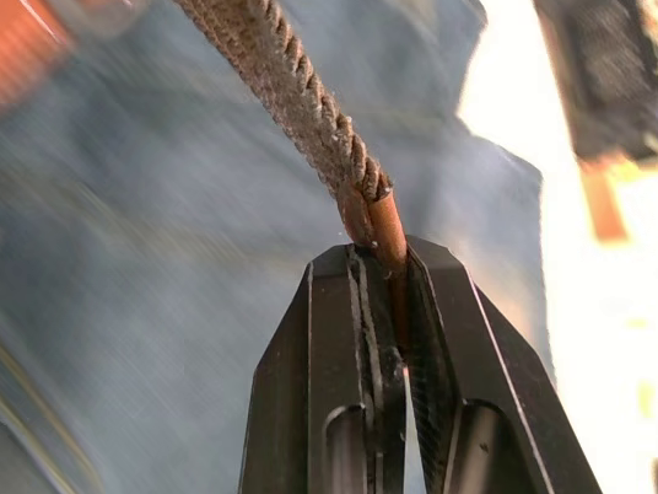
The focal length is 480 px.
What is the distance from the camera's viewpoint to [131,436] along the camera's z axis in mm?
162

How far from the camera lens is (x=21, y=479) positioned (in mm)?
135

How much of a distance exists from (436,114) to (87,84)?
20.6 cm

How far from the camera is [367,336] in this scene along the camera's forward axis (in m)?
0.07

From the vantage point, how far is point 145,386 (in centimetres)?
16.9

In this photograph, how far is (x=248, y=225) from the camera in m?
0.21

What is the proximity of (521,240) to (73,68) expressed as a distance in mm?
340

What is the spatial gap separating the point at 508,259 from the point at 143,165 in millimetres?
285

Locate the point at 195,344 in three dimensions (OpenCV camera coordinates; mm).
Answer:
(-51, 37, 186)

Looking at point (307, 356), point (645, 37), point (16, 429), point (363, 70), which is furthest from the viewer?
point (645, 37)

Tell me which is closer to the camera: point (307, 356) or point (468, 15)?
point (307, 356)

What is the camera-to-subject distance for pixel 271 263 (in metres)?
0.21

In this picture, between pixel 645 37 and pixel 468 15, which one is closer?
pixel 468 15

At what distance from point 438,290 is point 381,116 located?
22.0 cm

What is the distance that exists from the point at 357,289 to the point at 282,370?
2.0 cm

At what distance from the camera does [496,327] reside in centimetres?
6.8

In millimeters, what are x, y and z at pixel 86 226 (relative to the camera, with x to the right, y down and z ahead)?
(-80, -7, 159)

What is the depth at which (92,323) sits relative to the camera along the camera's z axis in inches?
6.19

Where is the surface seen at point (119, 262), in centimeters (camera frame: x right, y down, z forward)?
(-7.2, 0.5, 16.7)

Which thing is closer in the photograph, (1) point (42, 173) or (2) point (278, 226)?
(1) point (42, 173)

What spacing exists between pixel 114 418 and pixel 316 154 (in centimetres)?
12.3

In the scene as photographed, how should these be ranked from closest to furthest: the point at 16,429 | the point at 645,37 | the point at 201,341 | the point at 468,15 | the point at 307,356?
the point at 307,356 → the point at 16,429 → the point at 201,341 → the point at 468,15 → the point at 645,37

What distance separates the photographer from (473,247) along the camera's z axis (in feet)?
1.06
